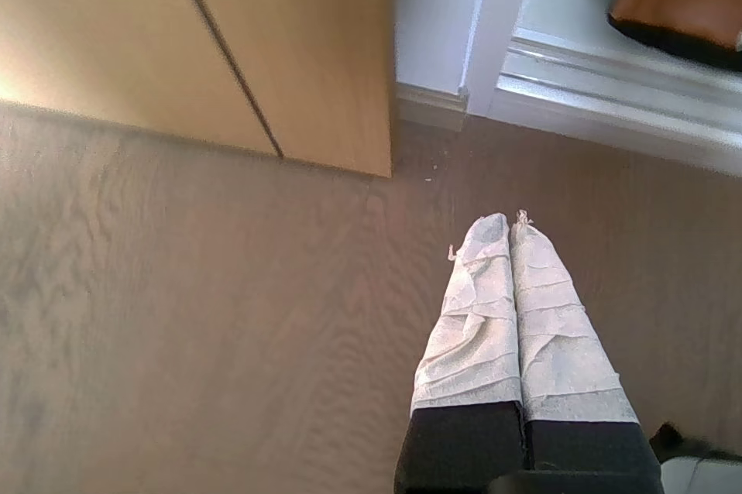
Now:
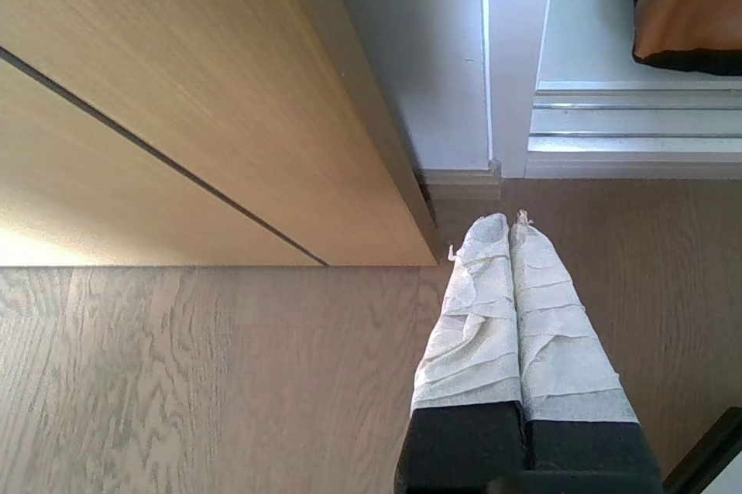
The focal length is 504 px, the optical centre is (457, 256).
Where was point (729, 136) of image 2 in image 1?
[673, 116]
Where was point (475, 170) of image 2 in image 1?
[445, 93]
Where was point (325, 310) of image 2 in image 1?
[270, 199]
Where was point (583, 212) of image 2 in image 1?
[534, 160]
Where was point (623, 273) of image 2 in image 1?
[560, 221]
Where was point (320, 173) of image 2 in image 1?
[317, 8]
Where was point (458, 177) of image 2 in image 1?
[427, 98]
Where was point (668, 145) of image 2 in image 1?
[620, 112]
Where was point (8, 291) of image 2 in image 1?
out of view
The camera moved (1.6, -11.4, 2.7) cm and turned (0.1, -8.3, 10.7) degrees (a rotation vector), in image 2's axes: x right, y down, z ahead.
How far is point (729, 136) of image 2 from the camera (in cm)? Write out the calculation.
Same point in image 1: (673, 116)
Lens distortion: small
Corrected for the turn = (673, 116) rotated by (-0.1, 8.3, -10.7) degrees = (732, 59)
Disparity in y = 59 - 136 = -77 px
Pixels from centre = 59 - 256 = -197 px
Depth = (focal length · move down - pixels from centre · move ahead) / disparity = (504 · (-11.4) - (-197) · 2.7) / (-77) = (-5745.6 - (-531.9)) / (-77) = -5213.7 / (-77) = 67.7 cm
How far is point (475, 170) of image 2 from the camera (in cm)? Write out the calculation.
Same point in image 1: (445, 93)
Lens distortion: small
Corrected for the turn = (445, 93) rotated by (-0.1, 8.3, -10.7) degrees = (488, 92)
Disparity in y = 92 - 170 = -78 px
Pixels from centre = 92 - 256 = -164 px
Depth = (focal length · move down - pixels from centre · move ahead) / disparity = (504 · (-11.4) - (-164) · 2.7) / (-78) = (-5745.6 - (-442.8)) / (-78) = -5302.8 / (-78) = 68.0 cm
